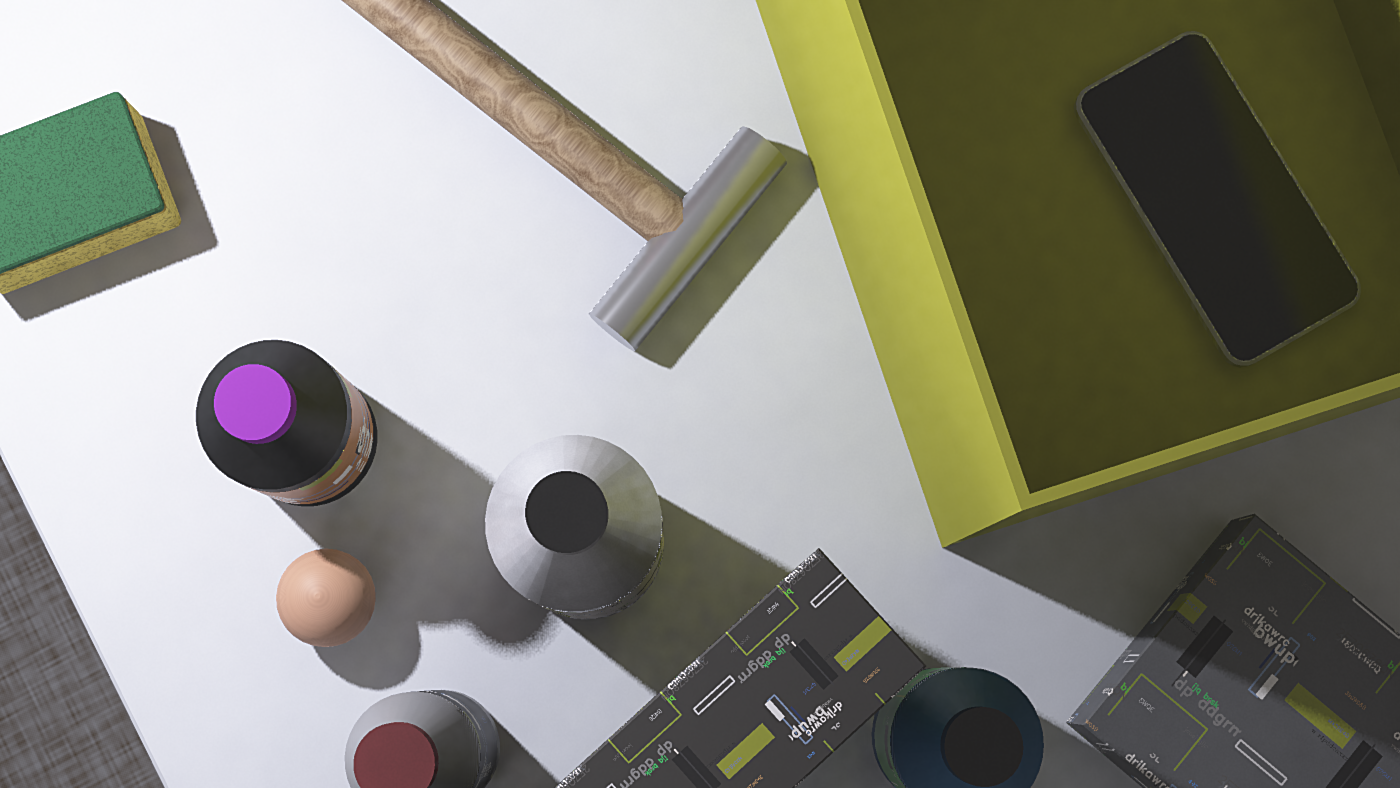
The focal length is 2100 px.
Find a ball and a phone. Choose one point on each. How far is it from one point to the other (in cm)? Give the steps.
Ball: at (325, 597), depth ≈ 89.5 cm
Phone: at (1217, 199), depth ≈ 95.4 cm
Offset in the image plane ≈ 43.2 cm
Depth offset = 95.4 - 89.5 = 5.9 cm
Distance = √(offset in the image plane² + depth offset²) = √(43.2² + 5.9²) = 43.6 cm
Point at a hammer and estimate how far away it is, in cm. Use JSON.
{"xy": [594, 165], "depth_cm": 93.9}
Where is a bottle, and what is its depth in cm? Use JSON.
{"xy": [423, 743], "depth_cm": 77.3}
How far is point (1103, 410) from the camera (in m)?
0.949
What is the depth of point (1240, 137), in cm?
95.8
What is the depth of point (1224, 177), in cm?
95.6
